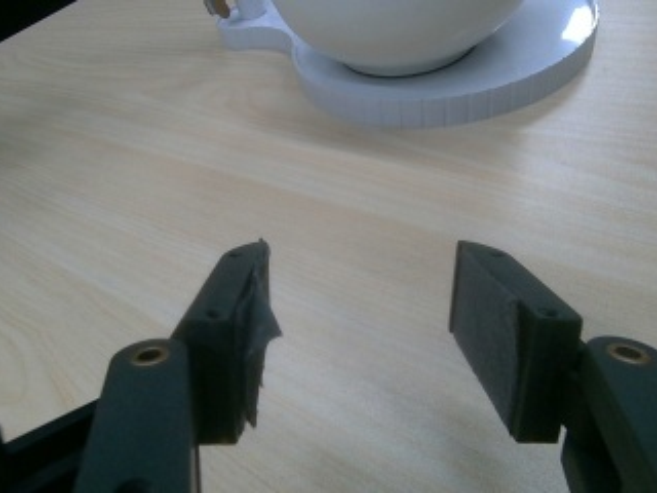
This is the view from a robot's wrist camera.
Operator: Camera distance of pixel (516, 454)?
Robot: 5 inches.
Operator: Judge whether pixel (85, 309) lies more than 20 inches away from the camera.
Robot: No.
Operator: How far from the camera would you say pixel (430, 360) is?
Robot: 6 inches.
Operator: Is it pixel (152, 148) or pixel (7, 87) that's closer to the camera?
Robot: Pixel (152, 148).
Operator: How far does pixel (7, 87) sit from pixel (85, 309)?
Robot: 12 inches.
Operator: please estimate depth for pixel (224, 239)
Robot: 8 inches.
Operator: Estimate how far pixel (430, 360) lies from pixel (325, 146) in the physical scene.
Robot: 5 inches.
